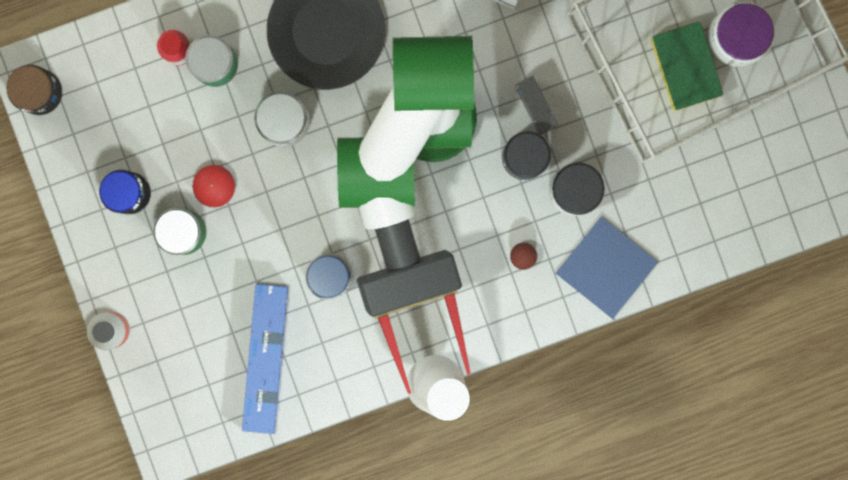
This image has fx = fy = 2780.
depth reading for the jar at pixel column 741, row 34 (metres) = 3.91
estimated depth of the can at pixel column 211, row 61 (metres) = 3.89
front-most of pixel column 84, row 349, pixel column 682, row 81 = pixel column 682, row 81
distance from camera to the bottle at pixel column 173, row 47 (metres) = 3.89
pixel column 419, row 406 observed depth (metres) = 3.88
pixel column 441, row 157 range from camera (metres) = 3.98
